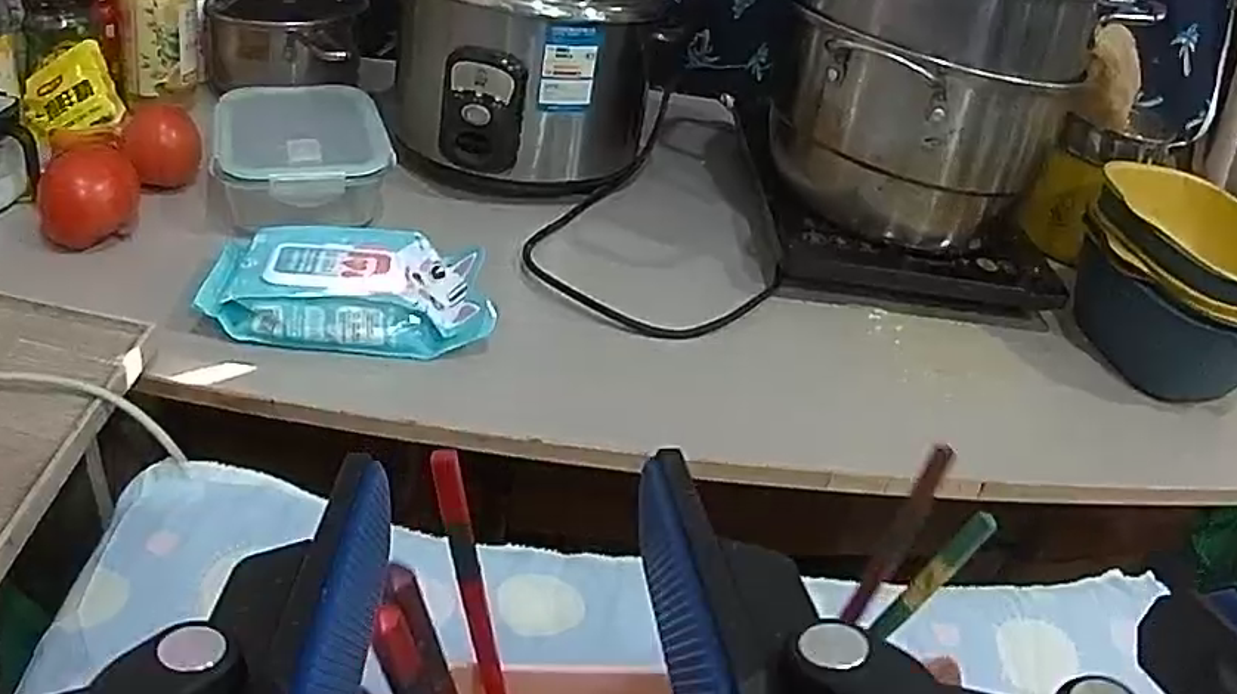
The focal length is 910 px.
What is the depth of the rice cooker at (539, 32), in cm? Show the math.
True span ≈ 22.2 cm
Endpoints: (400, 27), (651, 37)
Span in the image = √((651 - 400)² + (37 - 27)²) = 251 px
Depth = focal length × true span / span in the image = 910 × 22.2 / 251 = 80.5 cm
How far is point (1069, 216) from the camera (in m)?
0.81
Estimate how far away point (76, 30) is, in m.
0.80
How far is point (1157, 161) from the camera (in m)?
0.78
